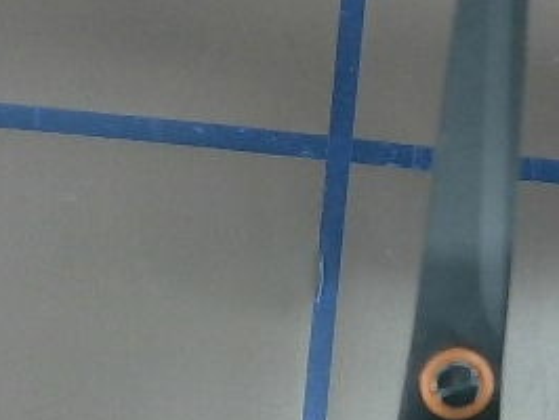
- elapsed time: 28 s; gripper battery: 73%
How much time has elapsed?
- 28 seconds have elapsed.
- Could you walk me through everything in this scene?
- A plain grey-brown surface is crossed by two strips of blue that look like tape, meeting near the middle. On the right, a long dark grey piece runs down from the top edge, with an orange ring around a dark centre near its lower end.
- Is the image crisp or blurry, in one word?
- Blurry
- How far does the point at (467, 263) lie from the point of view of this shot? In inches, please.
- Approx. 5.7 in
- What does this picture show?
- It shows a grey-brown surface with crossing blue lines and a long dark grey piece with an orange ring on the right.
